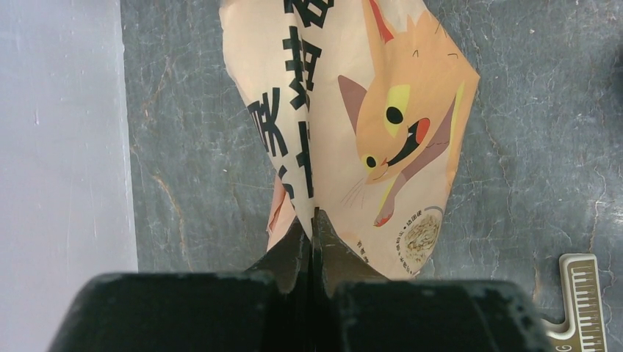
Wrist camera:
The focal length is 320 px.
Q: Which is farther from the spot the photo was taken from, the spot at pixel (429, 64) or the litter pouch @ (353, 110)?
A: the spot at pixel (429, 64)
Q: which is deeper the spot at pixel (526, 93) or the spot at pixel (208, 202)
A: the spot at pixel (208, 202)
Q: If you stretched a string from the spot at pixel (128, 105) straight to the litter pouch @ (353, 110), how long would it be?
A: 43.9 centimeters
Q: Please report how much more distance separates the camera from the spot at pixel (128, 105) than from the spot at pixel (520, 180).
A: 22.9 centimeters
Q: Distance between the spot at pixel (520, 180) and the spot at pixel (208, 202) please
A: 33.9 centimeters
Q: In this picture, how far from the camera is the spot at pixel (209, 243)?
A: 41.8 centimeters
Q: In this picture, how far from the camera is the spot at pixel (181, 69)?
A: 39.0 centimeters
